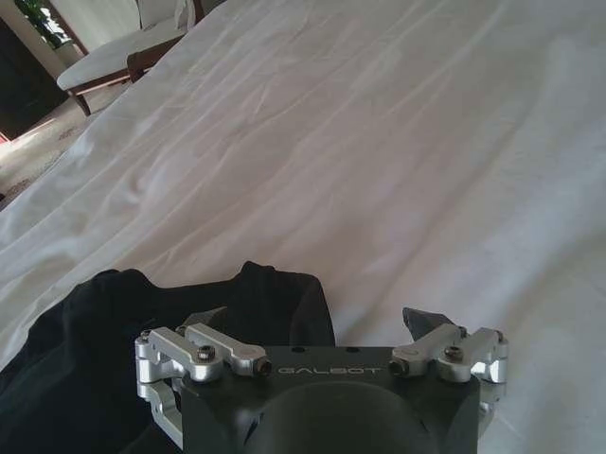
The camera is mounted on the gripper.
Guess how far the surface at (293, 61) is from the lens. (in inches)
25.8 inches
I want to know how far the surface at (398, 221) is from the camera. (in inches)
12.6 inches
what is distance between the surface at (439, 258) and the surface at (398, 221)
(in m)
0.053 meters
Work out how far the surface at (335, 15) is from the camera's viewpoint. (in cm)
75.2 centimeters
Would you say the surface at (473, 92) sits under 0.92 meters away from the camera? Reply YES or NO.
YES
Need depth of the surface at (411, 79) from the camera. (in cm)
46.5 centimeters
